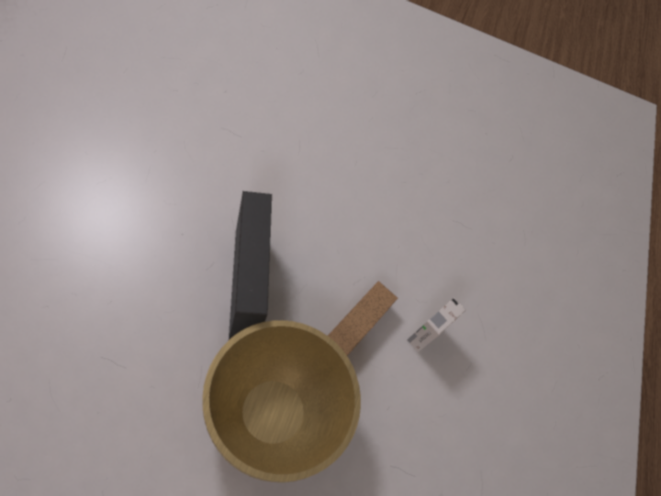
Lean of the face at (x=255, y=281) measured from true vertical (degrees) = 90
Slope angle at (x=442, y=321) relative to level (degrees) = 0
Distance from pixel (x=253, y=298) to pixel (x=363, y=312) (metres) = 0.108
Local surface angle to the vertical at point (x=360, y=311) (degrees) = 90
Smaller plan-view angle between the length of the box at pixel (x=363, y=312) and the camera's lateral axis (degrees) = 49
